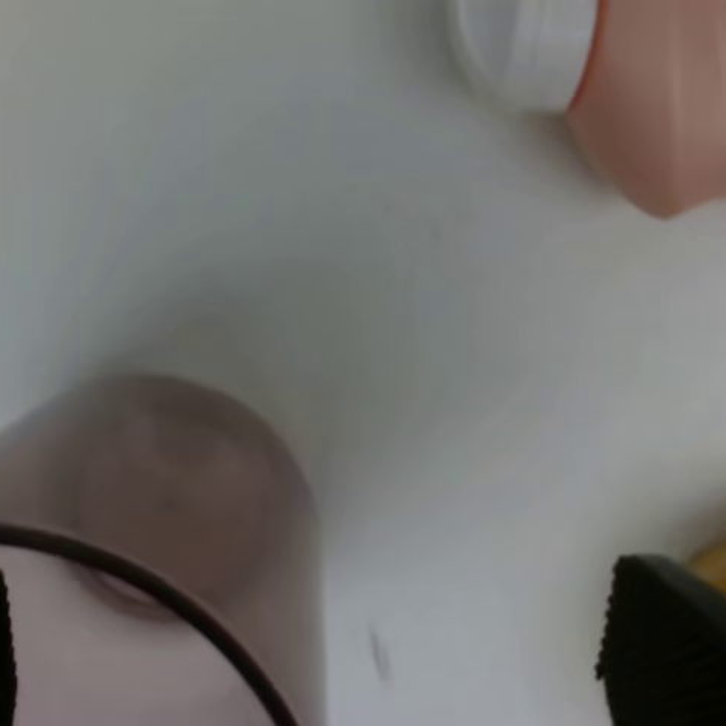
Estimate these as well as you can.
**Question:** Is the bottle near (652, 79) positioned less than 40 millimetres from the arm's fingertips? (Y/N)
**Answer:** N

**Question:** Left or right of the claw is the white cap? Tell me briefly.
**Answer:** The answer is right.

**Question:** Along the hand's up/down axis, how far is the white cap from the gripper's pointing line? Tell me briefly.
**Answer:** That's 65 millimetres up, gripper frame.

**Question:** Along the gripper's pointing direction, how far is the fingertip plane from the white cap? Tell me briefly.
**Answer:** Roughly 52 millimetres ahead of the tips.

